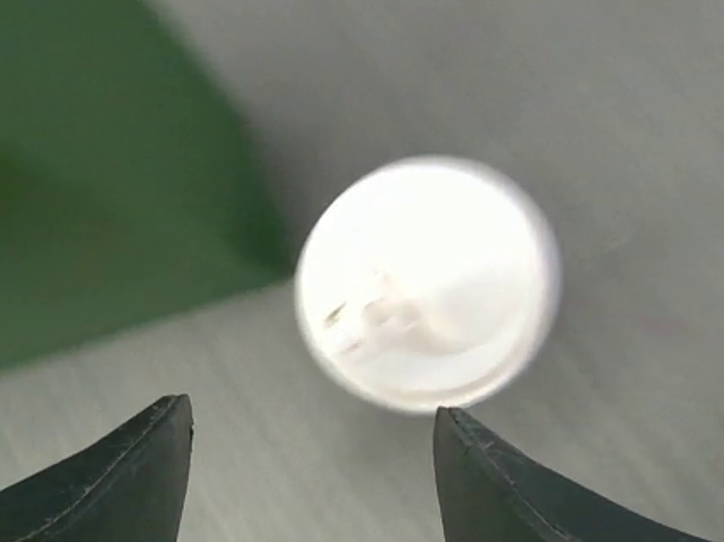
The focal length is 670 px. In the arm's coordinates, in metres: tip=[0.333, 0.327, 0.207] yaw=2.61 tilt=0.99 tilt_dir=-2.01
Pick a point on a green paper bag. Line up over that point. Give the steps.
Green paper bag: pixel (90, 204)
Spot straight below the gripper: (369, 415)
Offset right in the image ≈ -0.062 m
Offset up in the image ≈ 0.058 m
Image right, in the arm's axes = (cos(yaw), sin(yaw)) = (cos(2.61), sin(2.61)) = (-0.862, 0.507)
Image up, in the arm's axes = (-sin(yaw), cos(yaw)) = (-0.507, -0.862)
Move = offset right × image right + offset up × image up = -0.062 × (-0.862, 0.507) + 0.058 × (-0.507, -0.862) = (0.024, -0.081) m
Target = tip + move = (0.333, 0.327) + (0.024, -0.081) = (0.357, 0.246) m
Length of the move = √(0.024² + (-0.081)²) = 0.084 m
Lined up before the move (within 0.02 m)? 0.084 ≥ 0.02, so no
